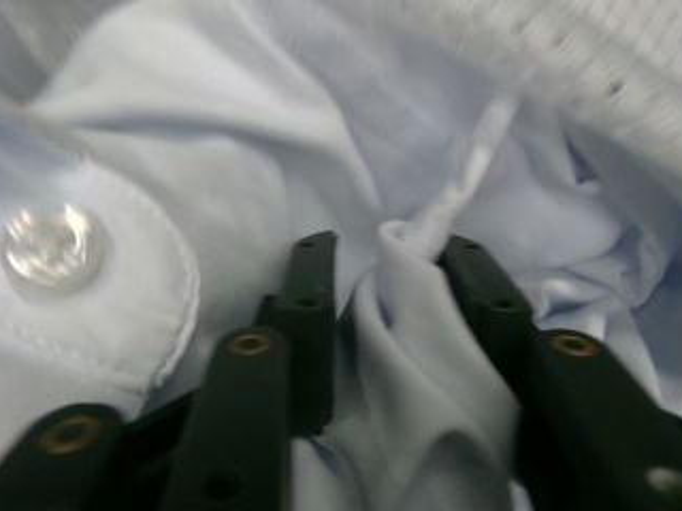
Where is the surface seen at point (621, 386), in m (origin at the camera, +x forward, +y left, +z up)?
(0.061, -0.037, -0.017)

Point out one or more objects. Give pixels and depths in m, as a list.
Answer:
- crumpled pale-blue buttoned shirt (214, 118): 0.099 m
- button (52, 248): 0.092 m

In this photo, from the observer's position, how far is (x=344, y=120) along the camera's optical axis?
100 mm

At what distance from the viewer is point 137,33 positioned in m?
0.10

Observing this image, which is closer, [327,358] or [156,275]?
[327,358]

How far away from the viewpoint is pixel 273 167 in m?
0.10

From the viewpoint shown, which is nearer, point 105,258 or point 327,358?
point 327,358

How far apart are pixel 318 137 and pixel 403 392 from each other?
55 millimetres

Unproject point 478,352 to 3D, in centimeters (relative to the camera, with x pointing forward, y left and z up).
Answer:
(7.6, -2.3, -1.6)

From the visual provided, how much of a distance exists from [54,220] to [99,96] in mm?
27

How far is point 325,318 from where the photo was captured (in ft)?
0.24

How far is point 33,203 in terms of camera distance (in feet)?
0.31

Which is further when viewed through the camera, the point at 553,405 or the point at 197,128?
the point at 197,128

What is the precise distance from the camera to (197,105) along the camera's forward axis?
3.86 inches

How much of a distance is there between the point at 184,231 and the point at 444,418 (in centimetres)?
6.4

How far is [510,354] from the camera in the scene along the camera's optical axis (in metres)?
0.08

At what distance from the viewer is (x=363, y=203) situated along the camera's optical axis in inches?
4.00
